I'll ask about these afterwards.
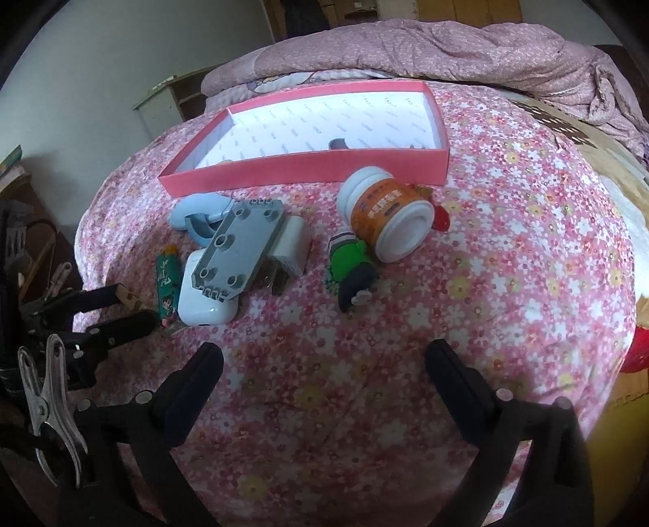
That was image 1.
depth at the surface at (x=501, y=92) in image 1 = 16.6 in
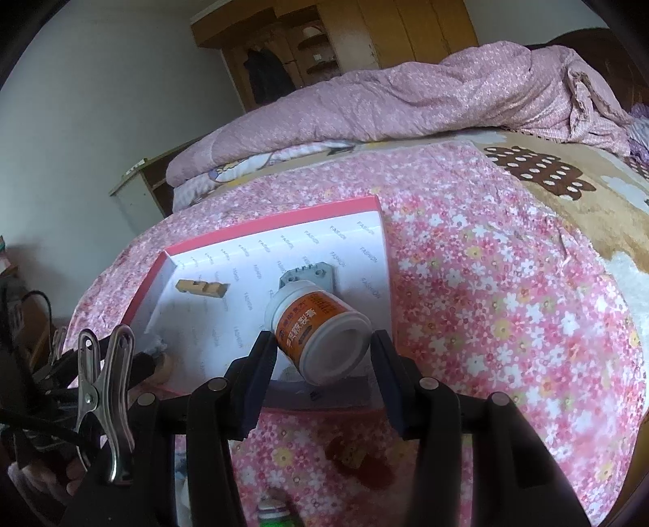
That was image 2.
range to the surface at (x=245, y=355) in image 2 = 7.0 in
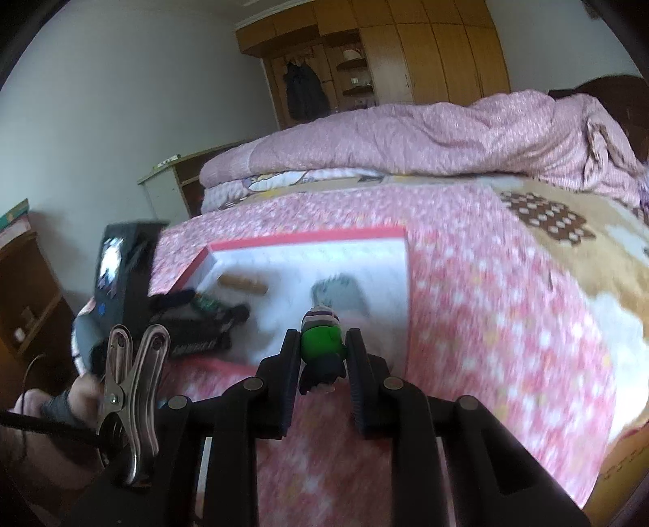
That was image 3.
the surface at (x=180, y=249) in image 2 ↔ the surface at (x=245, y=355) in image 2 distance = 7.5 in
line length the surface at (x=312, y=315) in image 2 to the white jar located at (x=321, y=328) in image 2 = 0.3 in
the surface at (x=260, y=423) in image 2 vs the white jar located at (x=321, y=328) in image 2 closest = the white jar located at (x=321, y=328) in image 2
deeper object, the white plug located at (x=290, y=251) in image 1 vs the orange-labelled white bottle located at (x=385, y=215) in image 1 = the white plug
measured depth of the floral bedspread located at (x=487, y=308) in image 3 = 7.1 in
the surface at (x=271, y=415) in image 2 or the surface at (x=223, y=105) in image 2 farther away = the surface at (x=223, y=105) in image 2
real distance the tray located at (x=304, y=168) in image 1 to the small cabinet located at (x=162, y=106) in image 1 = 63.6 in
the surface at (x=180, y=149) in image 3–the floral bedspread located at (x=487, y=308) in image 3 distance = 87.6 in
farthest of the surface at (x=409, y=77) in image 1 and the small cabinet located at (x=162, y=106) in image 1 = the small cabinet located at (x=162, y=106) in image 1
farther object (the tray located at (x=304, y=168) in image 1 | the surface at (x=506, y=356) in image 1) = the tray located at (x=304, y=168) in image 1
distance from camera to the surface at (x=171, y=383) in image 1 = 2.7 in
